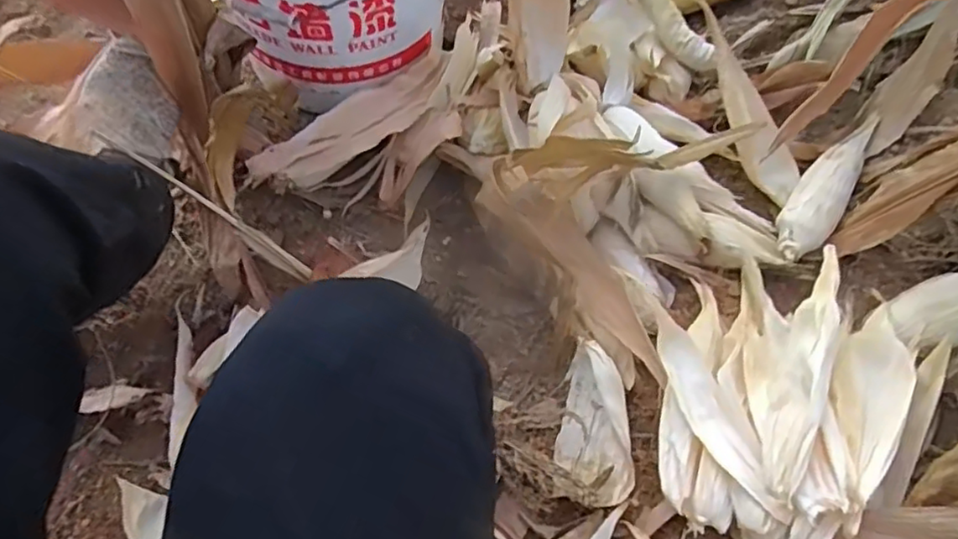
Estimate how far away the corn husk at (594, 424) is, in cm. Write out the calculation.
Endpoints: (580, 339), (600, 507)
Actual size ~ 16.8 cm
Apparent size = sqrt((600 - 580)**2 + (507 - 339)**2) = 169 px
Focal length ~ 620 px
Distance from the camera = focal length * actual size / apparent size = 620 * 16.8 / 169 = 61.6 cm
